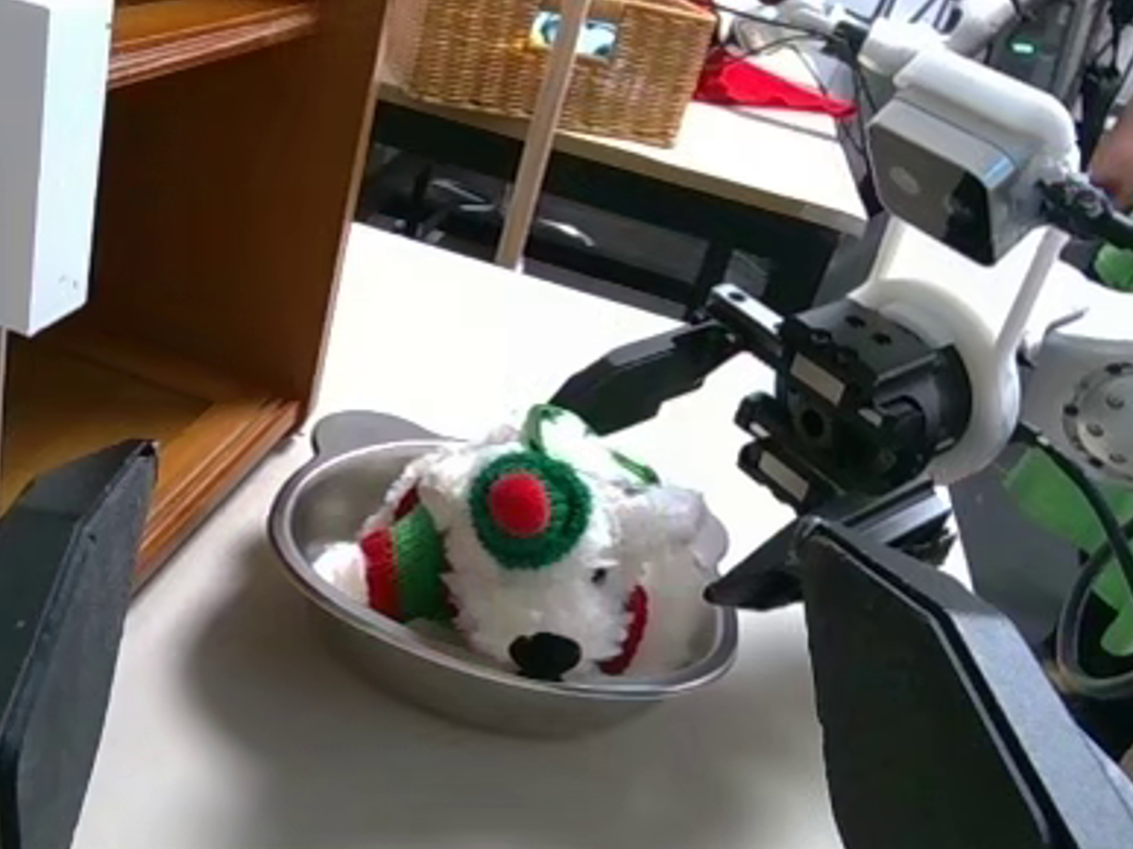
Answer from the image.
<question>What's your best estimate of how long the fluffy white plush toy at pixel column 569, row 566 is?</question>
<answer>0.106 meters</answer>
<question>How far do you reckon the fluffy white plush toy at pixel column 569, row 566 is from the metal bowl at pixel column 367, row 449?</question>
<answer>0.102 meters</answer>
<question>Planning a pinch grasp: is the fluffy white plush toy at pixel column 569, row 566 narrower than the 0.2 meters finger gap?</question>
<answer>Yes</answer>
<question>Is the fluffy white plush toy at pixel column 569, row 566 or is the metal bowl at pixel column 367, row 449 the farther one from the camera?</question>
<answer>The metal bowl</answer>
